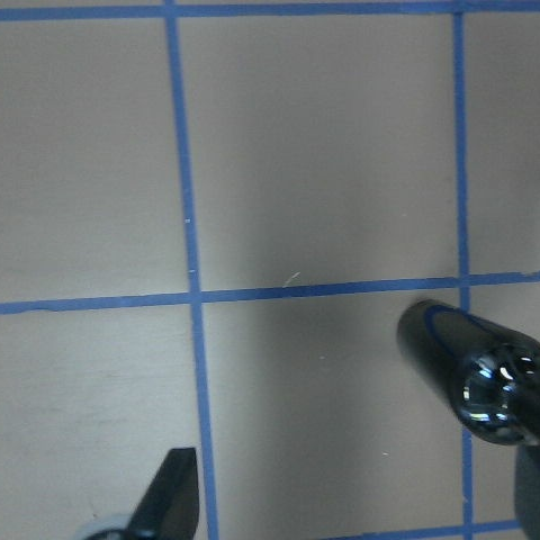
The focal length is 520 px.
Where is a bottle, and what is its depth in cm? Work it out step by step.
Pixel: (495, 376)
Opposite edges: (498, 442), (538, 342)
Apparent size = sqrt((538 - 498)**2 + (442 - 342)**2) = 108 px
True size ~ 6.7 cm
Depth = focal length * true size / apparent size = 520 * 6.7 / 108 = 32.3 cm
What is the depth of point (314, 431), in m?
0.476
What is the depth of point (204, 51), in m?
0.434
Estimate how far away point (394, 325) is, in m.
0.473
